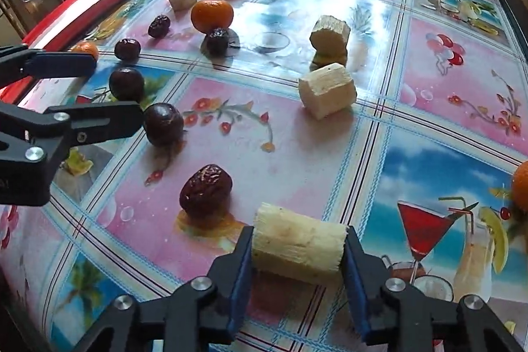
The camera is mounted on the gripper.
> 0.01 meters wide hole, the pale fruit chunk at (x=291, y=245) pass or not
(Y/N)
N.
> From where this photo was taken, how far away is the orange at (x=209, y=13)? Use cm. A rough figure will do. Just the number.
18
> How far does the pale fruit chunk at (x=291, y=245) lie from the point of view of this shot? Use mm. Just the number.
97
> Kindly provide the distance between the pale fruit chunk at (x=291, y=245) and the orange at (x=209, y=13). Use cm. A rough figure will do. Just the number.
19
